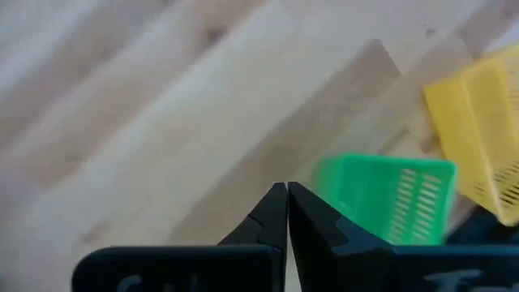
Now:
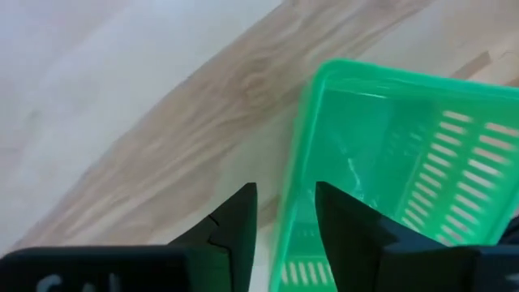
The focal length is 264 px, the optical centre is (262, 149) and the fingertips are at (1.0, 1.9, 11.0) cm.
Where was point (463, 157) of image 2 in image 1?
[415, 195]
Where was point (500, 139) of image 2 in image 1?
[432, 184]
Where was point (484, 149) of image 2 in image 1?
[425, 190]
